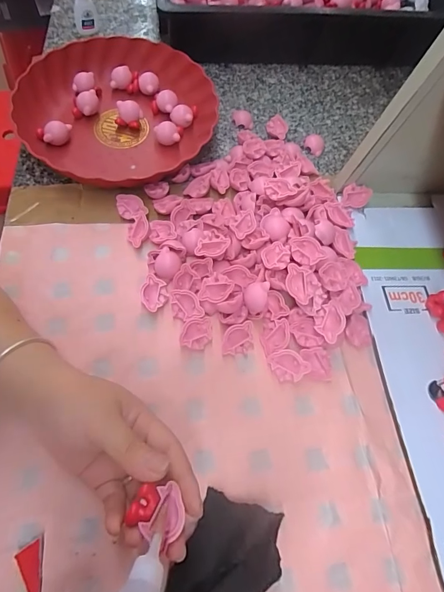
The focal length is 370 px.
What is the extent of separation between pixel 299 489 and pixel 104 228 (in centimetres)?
30.2

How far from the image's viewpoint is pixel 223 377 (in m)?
0.365

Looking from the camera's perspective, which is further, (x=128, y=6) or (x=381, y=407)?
(x=128, y=6)

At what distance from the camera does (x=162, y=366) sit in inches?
14.09

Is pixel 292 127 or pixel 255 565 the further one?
pixel 292 127

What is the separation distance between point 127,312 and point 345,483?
0.239 meters

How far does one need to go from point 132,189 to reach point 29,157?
0.446 feet

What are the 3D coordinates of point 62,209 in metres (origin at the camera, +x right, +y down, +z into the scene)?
(-0.178, -0.098, 0.388)

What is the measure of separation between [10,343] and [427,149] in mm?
436

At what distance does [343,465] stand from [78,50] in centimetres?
53.9

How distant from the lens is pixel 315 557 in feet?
1.102

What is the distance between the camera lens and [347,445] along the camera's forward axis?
0.361 m

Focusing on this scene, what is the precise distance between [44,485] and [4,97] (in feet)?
2.433

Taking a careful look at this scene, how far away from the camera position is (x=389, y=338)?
390mm

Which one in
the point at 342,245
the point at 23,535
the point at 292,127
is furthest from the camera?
the point at 292,127

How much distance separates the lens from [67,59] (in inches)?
16.29

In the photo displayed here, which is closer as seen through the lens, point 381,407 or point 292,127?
point 381,407

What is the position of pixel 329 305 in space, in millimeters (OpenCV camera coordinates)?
(99, 4, 368)

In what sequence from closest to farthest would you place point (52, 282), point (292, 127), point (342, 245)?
point (52, 282)
point (342, 245)
point (292, 127)

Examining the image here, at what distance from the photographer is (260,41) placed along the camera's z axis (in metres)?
0.477

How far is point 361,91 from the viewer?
53.2 centimetres

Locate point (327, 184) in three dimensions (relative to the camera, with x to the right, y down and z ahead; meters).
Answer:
(0.124, -0.138, 0.440)

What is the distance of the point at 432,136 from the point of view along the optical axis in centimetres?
36.5
